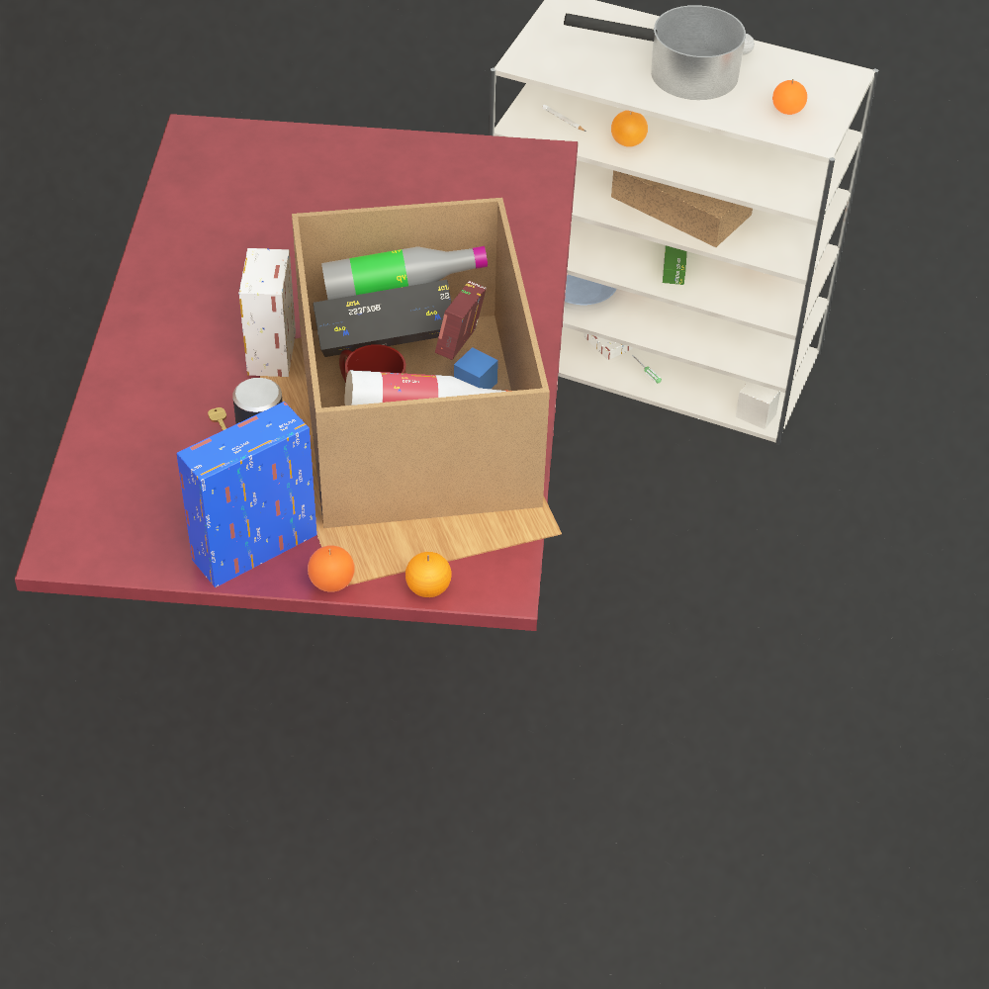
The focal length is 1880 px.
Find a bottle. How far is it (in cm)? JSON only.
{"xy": [397, 269], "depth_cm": 264.0}
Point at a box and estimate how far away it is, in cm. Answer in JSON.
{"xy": [267, 312], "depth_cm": 264.7}
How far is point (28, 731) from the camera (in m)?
3.383
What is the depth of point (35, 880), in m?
3.176
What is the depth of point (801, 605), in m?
3.620
